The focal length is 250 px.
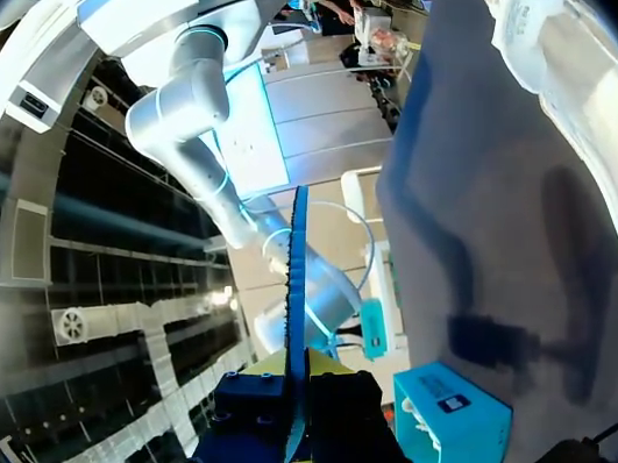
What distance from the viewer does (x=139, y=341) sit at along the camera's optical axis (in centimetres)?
348.3

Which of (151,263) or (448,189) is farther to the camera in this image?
(151,263)

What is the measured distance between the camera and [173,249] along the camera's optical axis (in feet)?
17.026

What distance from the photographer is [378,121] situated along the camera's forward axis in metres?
2.315

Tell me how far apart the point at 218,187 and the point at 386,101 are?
2362 millimetres

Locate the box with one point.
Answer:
(452, 418)

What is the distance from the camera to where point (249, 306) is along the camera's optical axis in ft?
7.313

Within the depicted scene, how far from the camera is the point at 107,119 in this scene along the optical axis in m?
3.038

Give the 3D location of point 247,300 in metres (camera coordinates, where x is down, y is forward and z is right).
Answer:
(0.656, 2.230, -0.588)

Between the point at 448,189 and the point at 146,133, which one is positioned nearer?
the point at 146,133

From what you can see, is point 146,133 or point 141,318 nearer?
point 146,133

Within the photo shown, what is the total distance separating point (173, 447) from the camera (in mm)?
2972

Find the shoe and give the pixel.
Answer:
(591, 109)

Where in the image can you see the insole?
(298, 272)

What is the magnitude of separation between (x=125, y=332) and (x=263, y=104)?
4197 mm

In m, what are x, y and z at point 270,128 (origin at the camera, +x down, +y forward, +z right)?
(-0.776, 1.717, -0.278)

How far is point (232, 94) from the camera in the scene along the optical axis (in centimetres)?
156.8

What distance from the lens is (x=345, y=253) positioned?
218.2cm

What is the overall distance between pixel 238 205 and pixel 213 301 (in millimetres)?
6174

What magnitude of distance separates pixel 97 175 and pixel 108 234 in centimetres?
113.1
